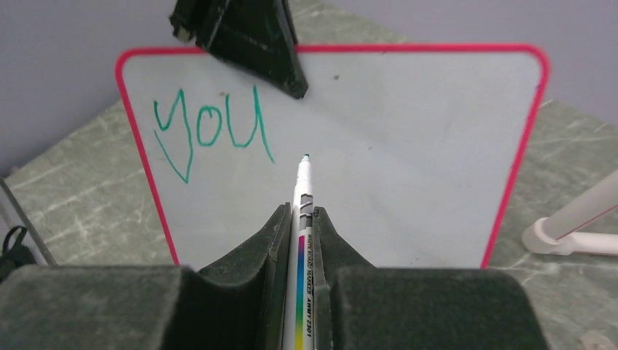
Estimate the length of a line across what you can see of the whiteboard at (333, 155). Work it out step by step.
Actual span: about 34.6 cm
Endpoints: (141, 156), (522, 155)
Span in the image = sqrt((522 - 141)^2 + (156 - 155)^2) = 381 px
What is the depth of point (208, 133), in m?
0.285
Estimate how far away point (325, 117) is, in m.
0.268
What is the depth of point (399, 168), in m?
0.283
